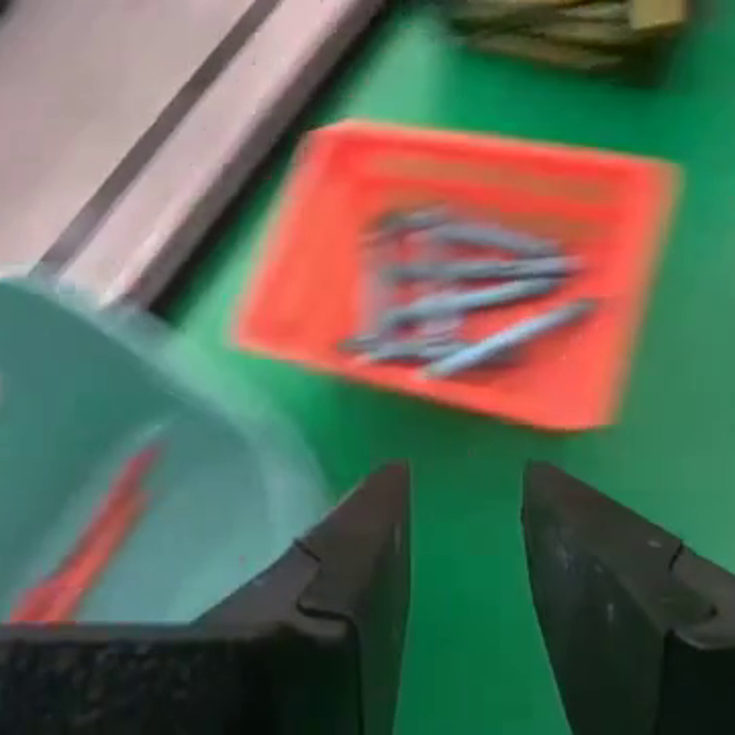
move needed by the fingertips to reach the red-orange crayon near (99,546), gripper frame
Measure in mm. Left by 160 millimeters, down by 131 millimeters and forward by 173 millimeters.
